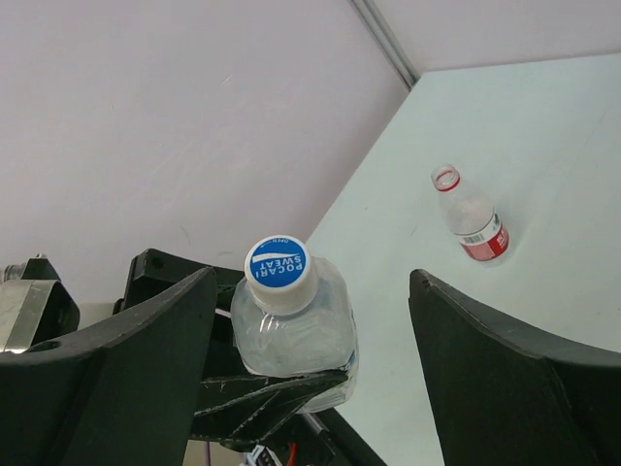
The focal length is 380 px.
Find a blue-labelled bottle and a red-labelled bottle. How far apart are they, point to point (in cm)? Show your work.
Blue-labelled bottle: at (292, 317), depth ≈ 18.1 cm
Red-labelled bottle: at (473, 220), depth ≈ 47.2 cm
Gap in the image plane ≈ 21.6 cm
Depth gap = 47.2 - 18.1 = 29.1 cm
Straight-line distance = √(gap in the image plane² + depth gap²) = √(21.6² + 29.1²) = 36.2 cm
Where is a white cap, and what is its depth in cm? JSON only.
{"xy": [281, 276], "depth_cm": 16.0}
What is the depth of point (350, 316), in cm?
20.3
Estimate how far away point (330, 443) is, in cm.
54.0
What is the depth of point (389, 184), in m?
0.771
